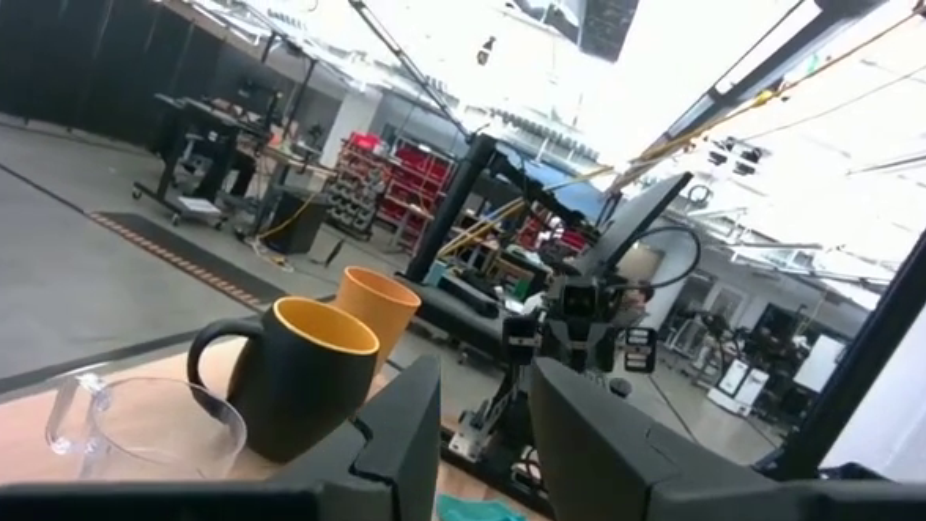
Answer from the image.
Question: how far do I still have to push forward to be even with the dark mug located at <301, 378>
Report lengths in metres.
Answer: Close to 0.219 m.

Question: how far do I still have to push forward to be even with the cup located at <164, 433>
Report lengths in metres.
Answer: Close to 0.155 m.

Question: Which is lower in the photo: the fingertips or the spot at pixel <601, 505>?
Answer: The spot at pixel <601, 505> is lower in the photo.

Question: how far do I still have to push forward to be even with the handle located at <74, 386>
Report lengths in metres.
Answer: Close to 0.157 m.

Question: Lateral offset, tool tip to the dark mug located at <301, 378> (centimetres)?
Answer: 10.9 cm left, roughly.

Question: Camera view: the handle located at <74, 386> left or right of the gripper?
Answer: Easy: left.

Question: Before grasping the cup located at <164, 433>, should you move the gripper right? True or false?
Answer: False.

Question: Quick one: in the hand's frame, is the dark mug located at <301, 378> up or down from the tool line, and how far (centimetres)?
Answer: It's 12.6 cm down in the gripper's frame.

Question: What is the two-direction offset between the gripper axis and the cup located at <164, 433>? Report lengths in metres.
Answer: It's 0.174 m left and 0.127 m down in the gripper's frame.

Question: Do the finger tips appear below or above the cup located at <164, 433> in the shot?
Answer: In the shot, the finger tips are above the cup located at <164, 433>.

